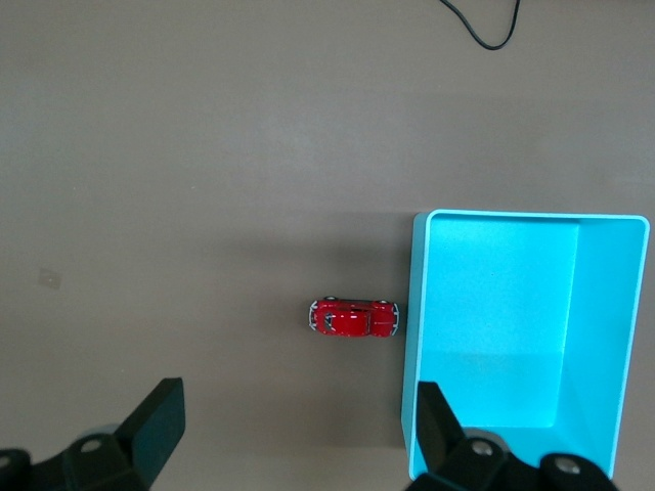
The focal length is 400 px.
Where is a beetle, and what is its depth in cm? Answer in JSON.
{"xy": [351, 318], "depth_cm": 48.4}
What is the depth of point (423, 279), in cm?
42.6
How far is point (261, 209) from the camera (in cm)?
51.2
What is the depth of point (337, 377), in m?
0.543
